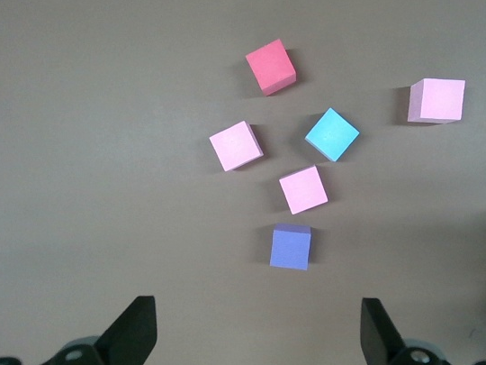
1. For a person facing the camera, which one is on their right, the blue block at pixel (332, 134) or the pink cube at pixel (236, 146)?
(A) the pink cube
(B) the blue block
A
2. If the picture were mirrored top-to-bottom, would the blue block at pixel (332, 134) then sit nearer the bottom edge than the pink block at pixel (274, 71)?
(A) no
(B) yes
A
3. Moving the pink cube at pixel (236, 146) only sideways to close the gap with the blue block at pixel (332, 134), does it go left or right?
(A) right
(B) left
A
